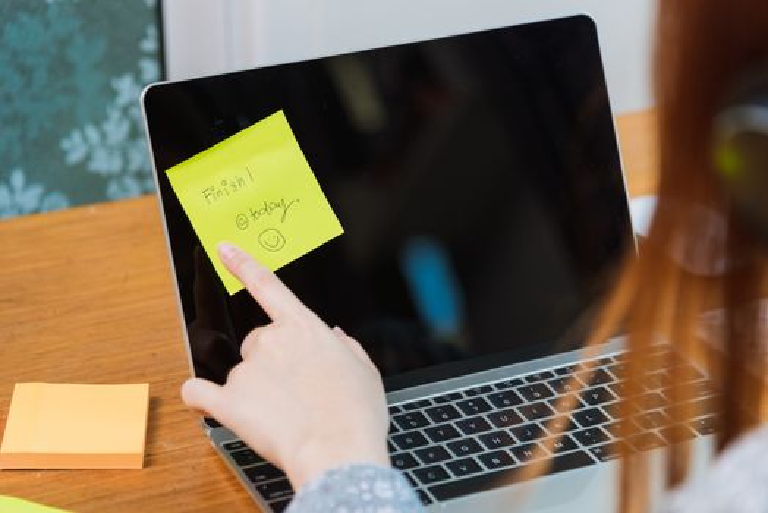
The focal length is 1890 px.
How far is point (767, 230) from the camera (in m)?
0.75
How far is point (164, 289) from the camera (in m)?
1.14
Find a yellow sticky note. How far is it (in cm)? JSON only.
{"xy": [255, 197], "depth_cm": 100.2}
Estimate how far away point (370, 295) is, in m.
1.04
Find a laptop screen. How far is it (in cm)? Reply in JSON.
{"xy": [421, 197], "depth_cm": 105.5}
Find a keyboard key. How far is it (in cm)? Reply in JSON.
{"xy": [504, 477], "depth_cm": 95.4}
